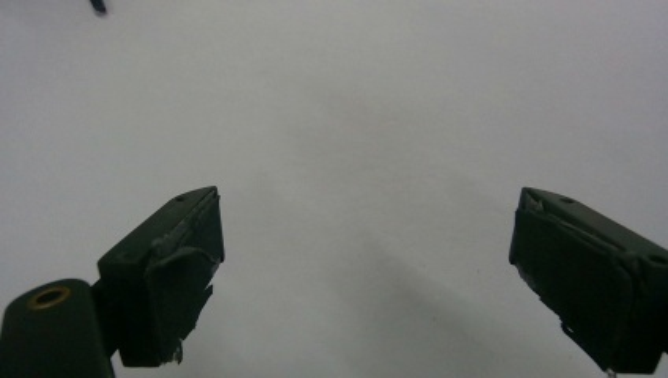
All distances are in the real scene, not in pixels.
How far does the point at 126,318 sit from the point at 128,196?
114mm

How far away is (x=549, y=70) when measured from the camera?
0.189m

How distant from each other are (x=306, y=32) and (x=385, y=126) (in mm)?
84

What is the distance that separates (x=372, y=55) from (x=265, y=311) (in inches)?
5.82

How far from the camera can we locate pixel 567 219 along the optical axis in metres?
0.074

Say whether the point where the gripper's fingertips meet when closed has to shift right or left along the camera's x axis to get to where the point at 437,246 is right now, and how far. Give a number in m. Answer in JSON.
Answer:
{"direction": "right", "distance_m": 0.035}

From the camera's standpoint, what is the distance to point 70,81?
7.68 inches

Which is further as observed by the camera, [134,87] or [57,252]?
[134,87]

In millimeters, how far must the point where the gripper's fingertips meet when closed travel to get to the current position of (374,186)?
48

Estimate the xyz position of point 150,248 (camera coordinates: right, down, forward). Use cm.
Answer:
(-3.5, 1.2, 6.6)

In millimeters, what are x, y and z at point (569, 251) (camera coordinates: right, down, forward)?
(49, 13, 71)

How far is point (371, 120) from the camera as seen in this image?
0.577 ft

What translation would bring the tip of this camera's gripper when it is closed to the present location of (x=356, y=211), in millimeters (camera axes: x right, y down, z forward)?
(2, 4, 41)

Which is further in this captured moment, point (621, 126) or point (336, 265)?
point (621, 126)

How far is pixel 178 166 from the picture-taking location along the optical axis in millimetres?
167

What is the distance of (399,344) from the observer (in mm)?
129

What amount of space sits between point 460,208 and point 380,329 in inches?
2.51

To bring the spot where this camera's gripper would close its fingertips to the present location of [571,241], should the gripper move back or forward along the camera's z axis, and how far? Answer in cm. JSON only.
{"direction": "back", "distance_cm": 4.2}

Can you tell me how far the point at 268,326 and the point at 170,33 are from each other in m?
0.185

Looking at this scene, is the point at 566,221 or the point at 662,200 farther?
the point at 662,200

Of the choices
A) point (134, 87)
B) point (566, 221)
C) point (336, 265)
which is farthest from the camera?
point (134, 87)

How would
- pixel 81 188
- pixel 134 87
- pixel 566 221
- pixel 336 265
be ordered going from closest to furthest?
pixel 566 221, pixel 336 265, pixel 81 188, pixel 134 87

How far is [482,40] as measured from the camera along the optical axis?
0.660 ft

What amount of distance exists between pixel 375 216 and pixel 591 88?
140mm

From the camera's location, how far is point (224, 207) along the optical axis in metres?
0.156

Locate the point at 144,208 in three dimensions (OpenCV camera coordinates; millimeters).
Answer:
(-87, 9, 157)

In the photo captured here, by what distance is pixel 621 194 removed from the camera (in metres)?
0.155
